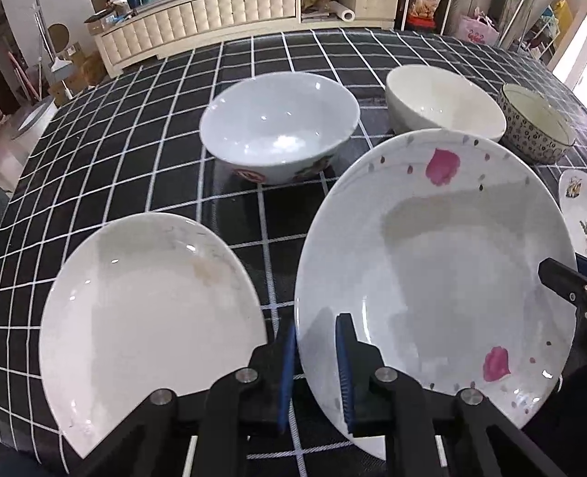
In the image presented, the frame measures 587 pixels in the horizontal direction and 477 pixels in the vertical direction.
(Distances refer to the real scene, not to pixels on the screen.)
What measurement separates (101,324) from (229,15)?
1596 millimetres

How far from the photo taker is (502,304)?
0.456 ft

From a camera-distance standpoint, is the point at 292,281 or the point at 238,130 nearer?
the point at 292,281

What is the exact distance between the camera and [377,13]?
1218 mm

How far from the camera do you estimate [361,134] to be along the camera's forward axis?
0.248 meters

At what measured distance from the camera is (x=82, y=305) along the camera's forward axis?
0.534 feet

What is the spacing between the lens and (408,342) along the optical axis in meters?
0.137

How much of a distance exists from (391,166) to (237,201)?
0.410 ft

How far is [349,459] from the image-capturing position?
0.410ft

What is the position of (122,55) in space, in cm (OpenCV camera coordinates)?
(-100.1, -104.3, 112.9)

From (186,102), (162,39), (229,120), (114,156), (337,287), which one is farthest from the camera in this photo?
(162,39)

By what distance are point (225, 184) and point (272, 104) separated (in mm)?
79

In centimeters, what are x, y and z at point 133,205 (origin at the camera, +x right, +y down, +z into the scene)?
(-14.6, -3.1, 22.6)

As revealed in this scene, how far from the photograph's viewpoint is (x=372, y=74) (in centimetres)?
30.8

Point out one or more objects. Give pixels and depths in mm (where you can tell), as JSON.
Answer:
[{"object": "white grid", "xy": [136, 132], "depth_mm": 280}, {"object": "patterned bowl", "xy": [535, 122]}, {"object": "cream bowl", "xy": [443, 100], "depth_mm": 230}, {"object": "plain white plate", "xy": [141, 320], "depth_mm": 168}]

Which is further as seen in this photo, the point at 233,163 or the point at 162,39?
the point at 162,39

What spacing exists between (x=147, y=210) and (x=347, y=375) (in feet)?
0.702

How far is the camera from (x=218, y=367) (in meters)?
0.150
